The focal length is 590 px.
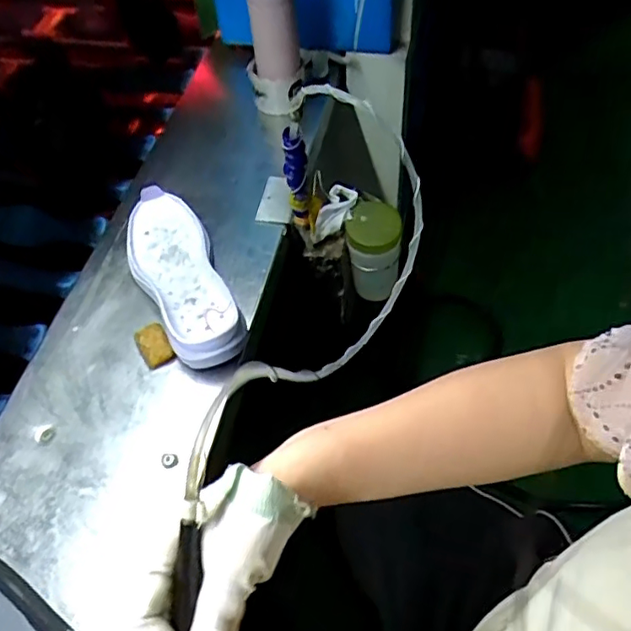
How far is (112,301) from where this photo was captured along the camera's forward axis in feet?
2.251

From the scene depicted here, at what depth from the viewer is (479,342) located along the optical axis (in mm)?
1626

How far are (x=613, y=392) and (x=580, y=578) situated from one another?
0.100m

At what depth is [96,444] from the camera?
594 mm

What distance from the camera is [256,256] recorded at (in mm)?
733

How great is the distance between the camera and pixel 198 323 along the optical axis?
0.641 metres

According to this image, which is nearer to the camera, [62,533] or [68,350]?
[62,533]

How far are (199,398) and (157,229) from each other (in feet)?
0.785

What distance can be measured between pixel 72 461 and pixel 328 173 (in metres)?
0.751

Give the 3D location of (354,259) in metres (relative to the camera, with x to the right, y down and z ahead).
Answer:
(0.055, -0.078, 0.818)

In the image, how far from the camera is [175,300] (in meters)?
0.678

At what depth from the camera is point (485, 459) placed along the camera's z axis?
369 millimetres

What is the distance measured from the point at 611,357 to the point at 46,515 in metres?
0.504

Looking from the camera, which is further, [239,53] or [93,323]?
[239,53]

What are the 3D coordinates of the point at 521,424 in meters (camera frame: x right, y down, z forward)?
(0.127, 0.067, 0.361)

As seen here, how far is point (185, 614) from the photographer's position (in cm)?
30.9

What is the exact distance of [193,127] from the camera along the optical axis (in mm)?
988

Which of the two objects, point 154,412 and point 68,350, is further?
point 68,350

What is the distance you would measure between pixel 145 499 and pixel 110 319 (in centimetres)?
22.0

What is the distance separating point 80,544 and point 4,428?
15.9 centimetres

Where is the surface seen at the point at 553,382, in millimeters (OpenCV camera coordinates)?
(148, 42, 364)

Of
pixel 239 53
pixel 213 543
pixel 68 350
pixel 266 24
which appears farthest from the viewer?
pixel 239 53

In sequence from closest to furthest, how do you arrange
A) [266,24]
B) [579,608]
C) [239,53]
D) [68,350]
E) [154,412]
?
[579,608]
[154,412]
[68,350]
[266,24]
[239,53]
